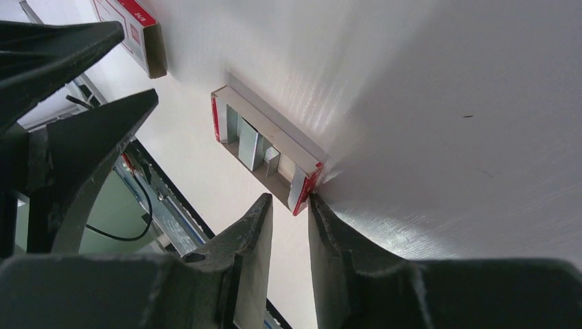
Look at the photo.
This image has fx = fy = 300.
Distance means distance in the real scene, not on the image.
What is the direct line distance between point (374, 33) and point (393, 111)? Approximately 2.3 centimeters.
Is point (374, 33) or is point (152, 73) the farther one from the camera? Point (152, 73).
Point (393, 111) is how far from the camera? Approximately 8.9 centimeters.
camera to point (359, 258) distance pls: Approximately 7.2 centimeters.
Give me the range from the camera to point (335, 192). Approximately 13.3 centimeters.
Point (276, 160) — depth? Approximately 14.8 centimeters.
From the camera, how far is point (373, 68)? Approximately 8.6 centimeters.
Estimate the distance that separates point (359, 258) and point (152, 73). Approximately 18.3 centimeters.
